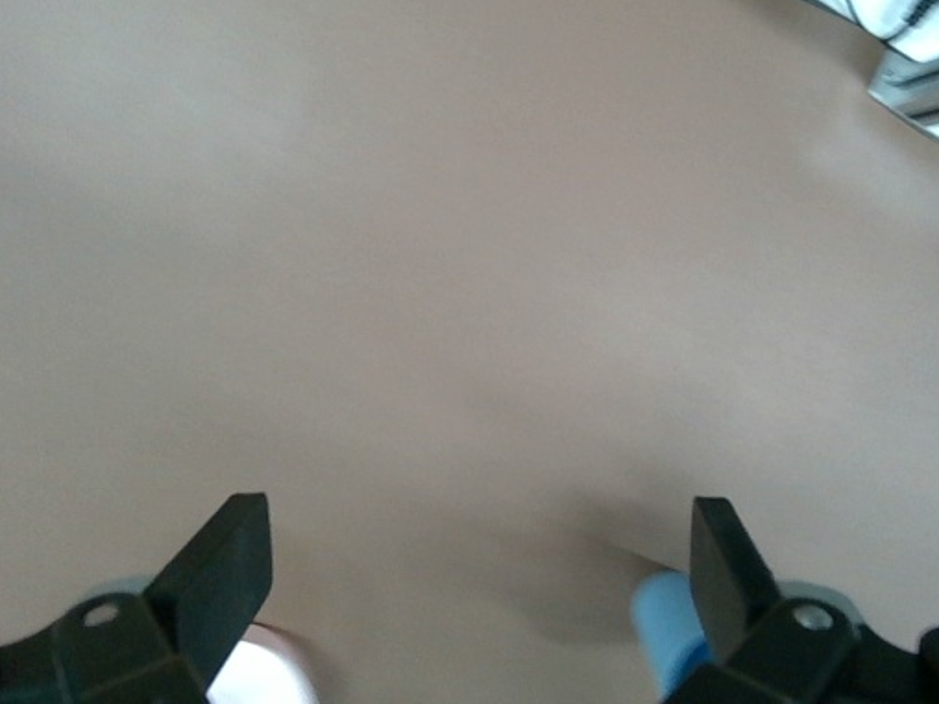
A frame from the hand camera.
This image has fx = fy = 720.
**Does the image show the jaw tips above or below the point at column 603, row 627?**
above

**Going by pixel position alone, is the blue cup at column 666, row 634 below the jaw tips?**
yes

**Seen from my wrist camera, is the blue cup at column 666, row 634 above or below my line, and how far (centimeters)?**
20.2 down

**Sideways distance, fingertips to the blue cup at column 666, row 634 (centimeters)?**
10.2 right

